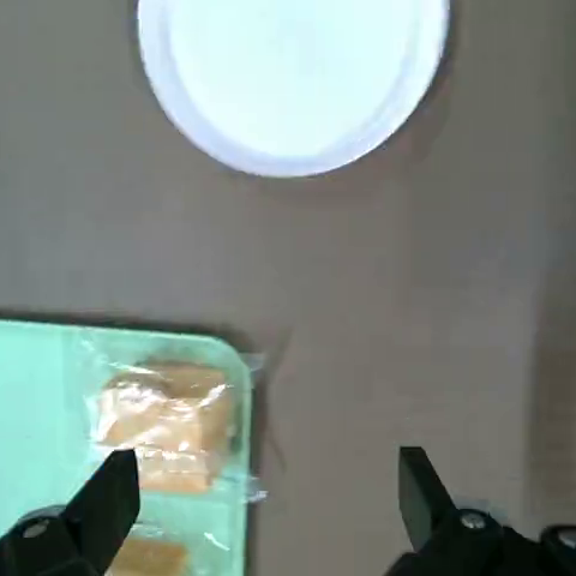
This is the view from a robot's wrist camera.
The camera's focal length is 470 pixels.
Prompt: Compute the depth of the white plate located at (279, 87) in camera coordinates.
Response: about 11.6 in

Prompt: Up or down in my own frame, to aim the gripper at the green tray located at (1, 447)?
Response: down

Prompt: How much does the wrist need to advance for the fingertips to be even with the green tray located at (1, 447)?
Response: about 7.3 in

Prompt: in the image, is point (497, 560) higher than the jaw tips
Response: no

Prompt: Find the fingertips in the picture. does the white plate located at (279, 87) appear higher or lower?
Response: higher

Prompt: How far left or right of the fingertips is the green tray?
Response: left: 8.6 in

